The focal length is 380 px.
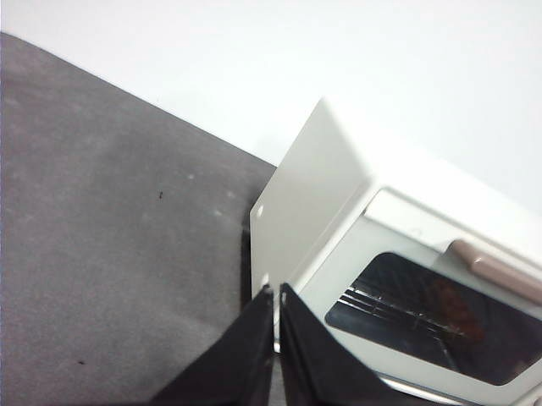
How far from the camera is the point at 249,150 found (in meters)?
0.752

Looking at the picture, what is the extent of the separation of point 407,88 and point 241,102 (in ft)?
0.984

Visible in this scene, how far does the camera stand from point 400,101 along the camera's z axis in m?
0.705

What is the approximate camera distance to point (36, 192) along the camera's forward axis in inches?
14.91

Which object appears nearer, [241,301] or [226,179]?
[241,301]

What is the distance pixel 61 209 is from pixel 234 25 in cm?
41.8

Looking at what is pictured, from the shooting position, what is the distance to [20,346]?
256 millimetres

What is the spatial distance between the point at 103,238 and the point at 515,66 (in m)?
0.718

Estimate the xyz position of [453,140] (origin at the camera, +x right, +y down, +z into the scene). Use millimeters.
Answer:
(344, -123, 755)

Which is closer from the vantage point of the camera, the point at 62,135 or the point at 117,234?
the point at 117,234

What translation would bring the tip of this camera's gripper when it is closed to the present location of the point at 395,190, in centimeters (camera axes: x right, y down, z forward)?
(7.9, -3.5, 12.5)

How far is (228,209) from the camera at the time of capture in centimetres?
54.4

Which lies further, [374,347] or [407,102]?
[407,102]

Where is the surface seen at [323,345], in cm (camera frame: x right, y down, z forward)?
(1.0, 3.0, 8.1)

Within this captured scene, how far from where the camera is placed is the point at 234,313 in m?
0.383

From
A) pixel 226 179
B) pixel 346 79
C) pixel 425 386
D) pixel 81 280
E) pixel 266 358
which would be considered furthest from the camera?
pixel 346 79

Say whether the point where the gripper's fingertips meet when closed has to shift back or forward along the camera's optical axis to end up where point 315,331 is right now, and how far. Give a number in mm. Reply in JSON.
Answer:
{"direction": "back", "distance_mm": 46}

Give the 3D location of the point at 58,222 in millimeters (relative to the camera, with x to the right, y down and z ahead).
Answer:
(-205, 17, 362)

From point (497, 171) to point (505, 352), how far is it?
518 millimetres

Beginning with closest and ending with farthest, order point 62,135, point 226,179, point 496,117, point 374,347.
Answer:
1. point 374,347
2. point 62,135
3. point 226,179
4. point 496,117

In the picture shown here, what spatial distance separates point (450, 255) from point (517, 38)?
0.563 meters

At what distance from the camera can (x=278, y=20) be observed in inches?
24.86

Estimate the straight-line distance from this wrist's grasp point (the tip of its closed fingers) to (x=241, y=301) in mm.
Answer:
283

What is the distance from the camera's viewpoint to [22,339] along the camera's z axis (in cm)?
26.0

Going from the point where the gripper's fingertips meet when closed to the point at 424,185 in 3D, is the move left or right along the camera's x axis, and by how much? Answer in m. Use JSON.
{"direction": "right", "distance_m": 0.113}

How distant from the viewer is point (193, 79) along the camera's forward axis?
678 millimetres

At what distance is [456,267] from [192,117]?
0.553 metres
